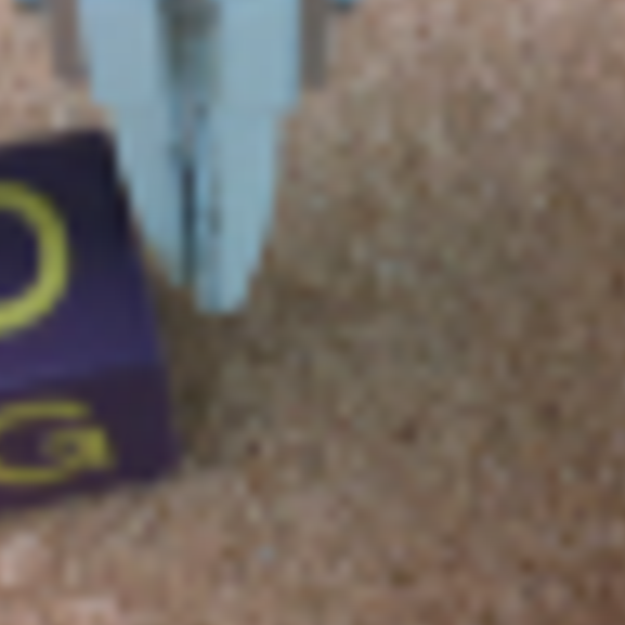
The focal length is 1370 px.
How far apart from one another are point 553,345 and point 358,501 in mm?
37

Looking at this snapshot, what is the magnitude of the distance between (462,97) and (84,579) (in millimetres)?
97

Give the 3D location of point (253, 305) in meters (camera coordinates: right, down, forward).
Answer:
(-0.009, -0.001, 0.204)

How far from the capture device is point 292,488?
7.49 inches

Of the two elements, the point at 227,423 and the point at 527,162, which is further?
the point at 527,162

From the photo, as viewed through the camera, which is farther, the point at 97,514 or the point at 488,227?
the point at 488,227

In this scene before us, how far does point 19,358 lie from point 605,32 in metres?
0.12

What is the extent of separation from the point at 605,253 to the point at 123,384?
0.08 m

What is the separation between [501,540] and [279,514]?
30 millimetres

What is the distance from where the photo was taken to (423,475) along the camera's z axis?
191 millimetres

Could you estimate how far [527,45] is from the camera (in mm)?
228

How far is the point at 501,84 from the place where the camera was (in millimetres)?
224

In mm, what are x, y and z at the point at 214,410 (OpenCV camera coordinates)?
(-14, 14, 196)

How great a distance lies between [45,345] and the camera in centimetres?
16.3

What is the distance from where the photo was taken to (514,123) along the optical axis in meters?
0.22

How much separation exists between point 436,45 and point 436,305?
50 millimetres

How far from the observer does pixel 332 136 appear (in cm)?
21.8

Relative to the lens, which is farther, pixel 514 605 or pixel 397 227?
pixel 397 227

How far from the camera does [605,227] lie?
211 millimetres

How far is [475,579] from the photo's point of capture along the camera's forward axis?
0.605 feet

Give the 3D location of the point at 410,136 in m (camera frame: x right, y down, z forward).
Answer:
(0.016, -0.028, 0.219)
